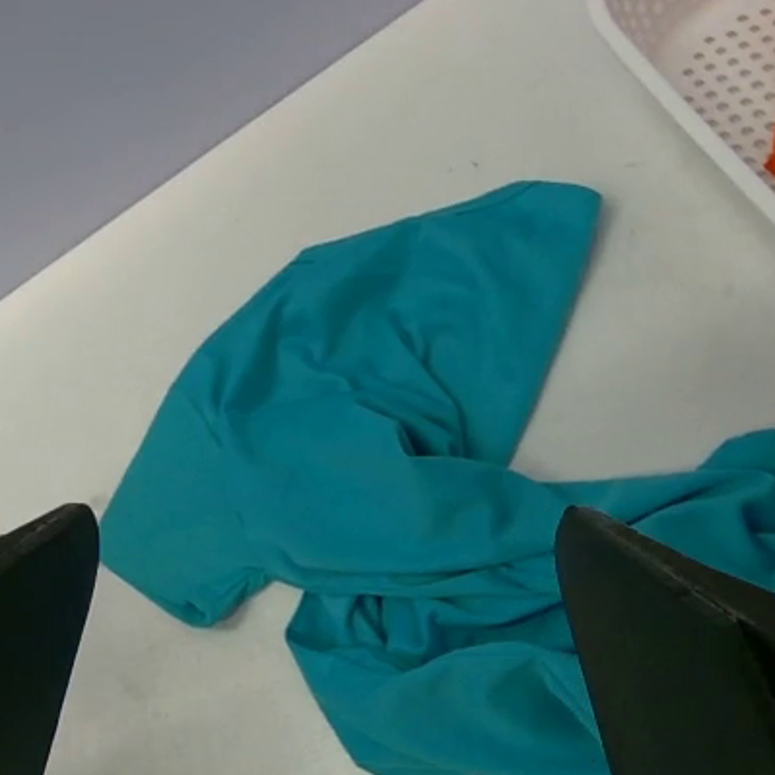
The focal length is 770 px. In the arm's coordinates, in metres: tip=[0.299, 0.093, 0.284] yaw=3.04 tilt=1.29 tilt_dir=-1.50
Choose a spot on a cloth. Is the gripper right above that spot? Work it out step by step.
Cloth: pixel (327, 447)
Going straight down, the gripper lands at: (599, 635)
Error right in the picture ≈ -0.137 m
Error up in the picture ≈ 0.112 m
Picture right, in the arm's axes = (cos(yaw), sin(yaw)) = (cos(3.04), sin(3.04)) = (-0.995, 0.101)
Picture up, in the arm's axes = (-sin(yaw), cos(yaw)) = (-0.101, -0.995)
Move = error right · picture right + error up · picture up = -0.137 · (-0.995, 0.101) + 0.112 · (-0.101, -0.995) = (0.125, -0.125) m
Goal = tip + move = (0.299, 0.093) + (0.125, -0.125) = (0.424, -0.032) m
Length of the move = √(0.125² + (-0.125)²) = 0.177 m
Lined up (within 0.02 m)? 0.177 ≥ 0.02, so no
